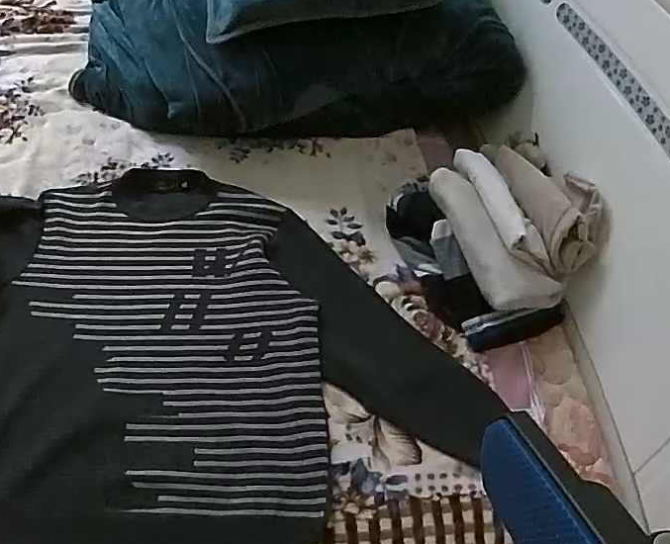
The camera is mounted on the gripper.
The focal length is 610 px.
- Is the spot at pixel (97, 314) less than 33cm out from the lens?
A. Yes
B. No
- B
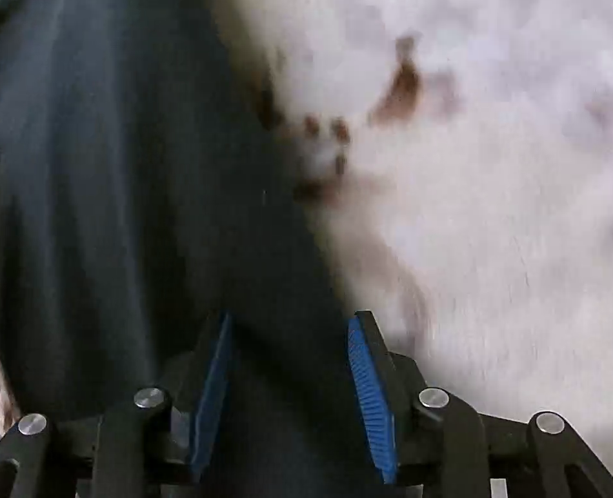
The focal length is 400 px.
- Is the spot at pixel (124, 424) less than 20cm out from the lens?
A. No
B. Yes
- B
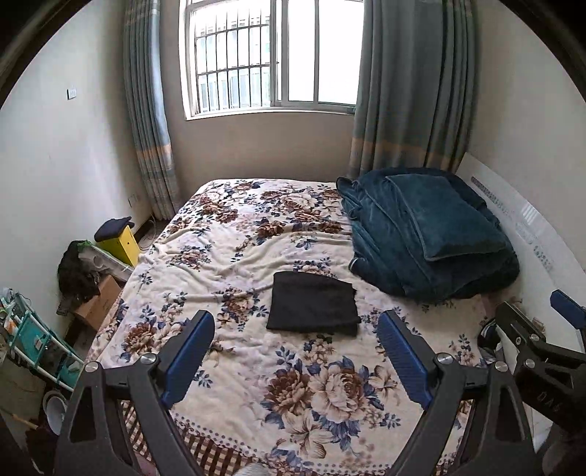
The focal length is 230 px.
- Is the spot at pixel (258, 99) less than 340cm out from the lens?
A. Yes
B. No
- A
